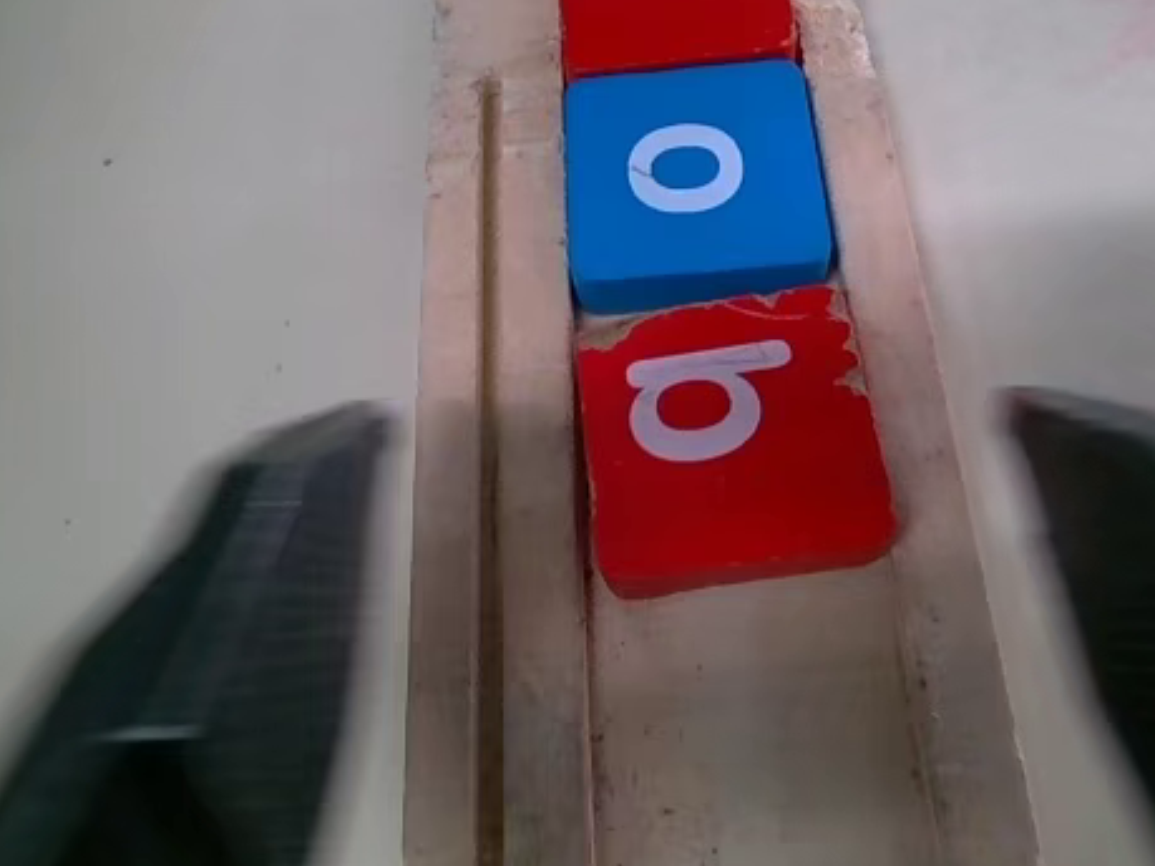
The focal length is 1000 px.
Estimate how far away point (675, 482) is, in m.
0.107
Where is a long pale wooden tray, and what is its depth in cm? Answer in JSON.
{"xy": [756, 774], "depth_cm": 10.2}
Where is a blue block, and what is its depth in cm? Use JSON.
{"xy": [693, 164], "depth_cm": 12.6}
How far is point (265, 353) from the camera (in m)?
0.130
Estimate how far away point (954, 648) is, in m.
0.105
